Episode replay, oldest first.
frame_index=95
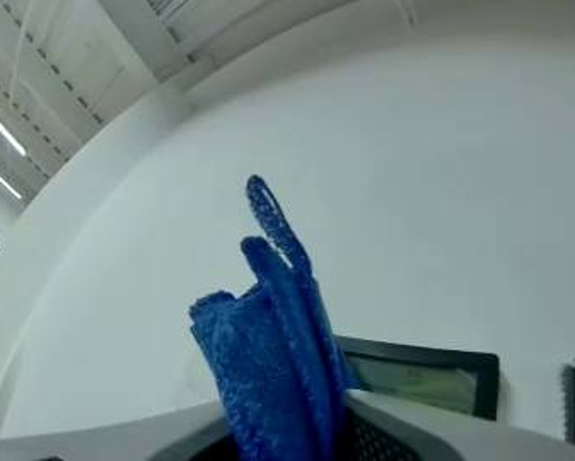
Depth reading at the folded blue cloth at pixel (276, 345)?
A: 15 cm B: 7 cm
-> B
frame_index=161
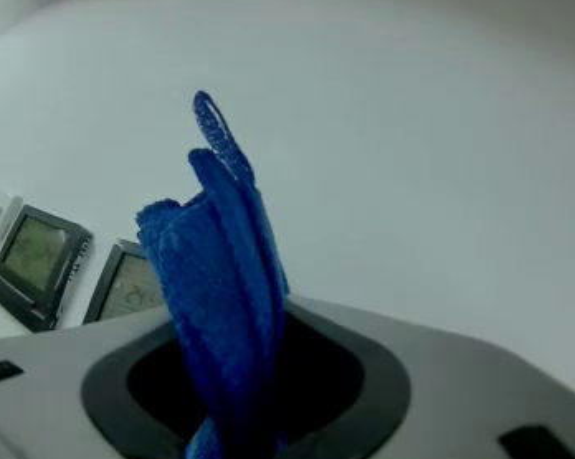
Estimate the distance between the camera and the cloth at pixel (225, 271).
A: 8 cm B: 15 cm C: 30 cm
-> A
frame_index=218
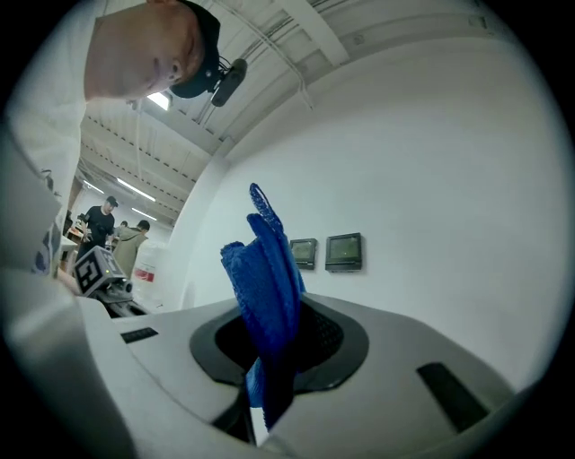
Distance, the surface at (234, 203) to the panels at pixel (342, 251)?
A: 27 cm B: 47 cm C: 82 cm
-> C
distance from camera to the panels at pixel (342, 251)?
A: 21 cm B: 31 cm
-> B
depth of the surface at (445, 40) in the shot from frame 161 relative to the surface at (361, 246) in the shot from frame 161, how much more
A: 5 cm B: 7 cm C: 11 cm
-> C
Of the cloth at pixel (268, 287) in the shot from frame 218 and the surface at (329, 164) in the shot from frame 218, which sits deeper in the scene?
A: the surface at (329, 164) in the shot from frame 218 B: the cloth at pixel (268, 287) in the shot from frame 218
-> A
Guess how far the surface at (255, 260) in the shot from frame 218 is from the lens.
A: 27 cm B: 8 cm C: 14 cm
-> B
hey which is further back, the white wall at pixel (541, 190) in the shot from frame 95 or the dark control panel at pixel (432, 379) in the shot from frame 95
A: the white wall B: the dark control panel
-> A
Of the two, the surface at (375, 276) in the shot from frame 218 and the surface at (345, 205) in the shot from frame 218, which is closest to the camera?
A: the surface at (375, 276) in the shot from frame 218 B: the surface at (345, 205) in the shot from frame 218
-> A
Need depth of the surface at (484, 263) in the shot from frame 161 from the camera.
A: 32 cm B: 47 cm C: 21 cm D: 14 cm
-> D
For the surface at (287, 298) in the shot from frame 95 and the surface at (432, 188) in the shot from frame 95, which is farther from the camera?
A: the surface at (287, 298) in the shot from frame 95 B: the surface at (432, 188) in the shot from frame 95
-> B
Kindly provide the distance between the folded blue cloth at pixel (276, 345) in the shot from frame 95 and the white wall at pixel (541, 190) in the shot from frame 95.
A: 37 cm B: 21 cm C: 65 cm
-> B
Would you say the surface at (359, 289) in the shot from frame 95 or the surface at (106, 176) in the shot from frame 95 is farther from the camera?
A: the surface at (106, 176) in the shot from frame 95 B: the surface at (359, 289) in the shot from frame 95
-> A
